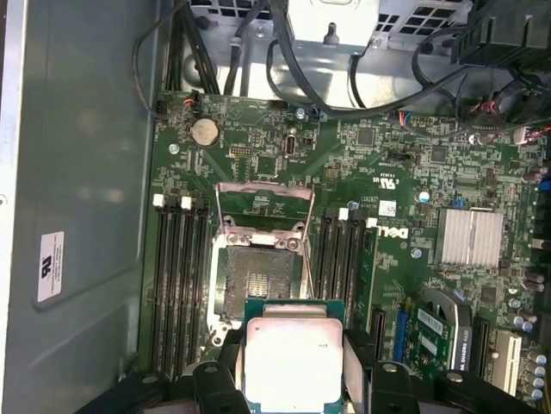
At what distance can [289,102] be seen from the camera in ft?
0.858

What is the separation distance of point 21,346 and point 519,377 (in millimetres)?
337

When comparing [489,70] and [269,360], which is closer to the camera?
[269,360]

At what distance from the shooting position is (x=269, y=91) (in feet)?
0.908

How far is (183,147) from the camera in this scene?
26.5 cm

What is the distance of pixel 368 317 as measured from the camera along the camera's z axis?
26.3cm

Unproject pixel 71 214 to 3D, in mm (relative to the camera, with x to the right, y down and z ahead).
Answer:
(-101, 1, 169)

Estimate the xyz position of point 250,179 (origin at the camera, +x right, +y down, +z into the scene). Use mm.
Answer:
(-19, -25, 266)

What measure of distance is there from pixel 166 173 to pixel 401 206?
18.5 cm

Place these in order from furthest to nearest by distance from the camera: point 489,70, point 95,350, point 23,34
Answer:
point 489,70 → point 95,350 → point 23,34

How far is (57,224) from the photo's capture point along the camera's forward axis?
0.517 ft

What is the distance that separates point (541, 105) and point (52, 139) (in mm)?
323

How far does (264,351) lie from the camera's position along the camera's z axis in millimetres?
147

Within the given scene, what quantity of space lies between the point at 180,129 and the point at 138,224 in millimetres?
79

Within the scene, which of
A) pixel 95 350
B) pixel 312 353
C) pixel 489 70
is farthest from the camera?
pixel 489 70

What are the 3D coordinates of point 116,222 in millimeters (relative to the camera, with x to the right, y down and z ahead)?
(-102, 6, 220)

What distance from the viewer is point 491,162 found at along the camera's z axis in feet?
0.872

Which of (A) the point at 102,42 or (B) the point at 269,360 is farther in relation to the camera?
(A) the point at 102,42

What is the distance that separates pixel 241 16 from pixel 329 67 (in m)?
0.080

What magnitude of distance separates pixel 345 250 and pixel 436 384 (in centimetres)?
16.1

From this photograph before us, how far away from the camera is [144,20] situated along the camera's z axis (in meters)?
0.231

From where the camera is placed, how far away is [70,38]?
150 mm

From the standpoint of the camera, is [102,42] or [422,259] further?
[422,259]
